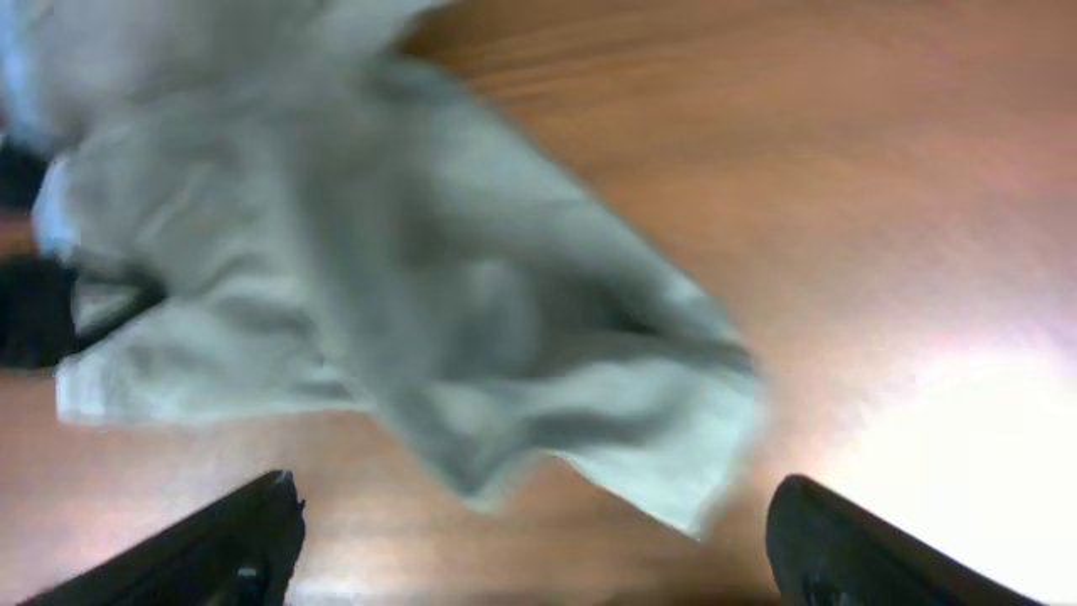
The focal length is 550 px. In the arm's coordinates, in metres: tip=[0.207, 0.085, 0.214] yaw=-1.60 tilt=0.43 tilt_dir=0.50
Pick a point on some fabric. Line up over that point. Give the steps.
Fabric: at (406, 278)
Where the gripper would land: (623, 338)
Error right in the picture ≈ -0.121 m
Error up in the picture ≈ 0.033 m
Picture right, in the arm's axes = (cos(yaw), sin(yaw)) = (cos(-1.60), sin(-1.60)) = (-0.029, -1.000)
Picture up, in the arm's axes = (-sin(yaw), cos(yaw)) = (1.000, -0.029)
Move = error right × picture right + error up × picture up = -0.121 × (-0.029, -1.000) + 0.033 × (1.000, -0.029) = (0.037, 0.120) m
Target = tip + move = (0.207, 0.085) + (0.037, 0.120) = (0.244, 0.205) m
Length of the move = √(0.037² + 0.120²) = 0.126 m
Lined up before the move (within 0.02 m)? 0.126 ≥ 0.02, so no
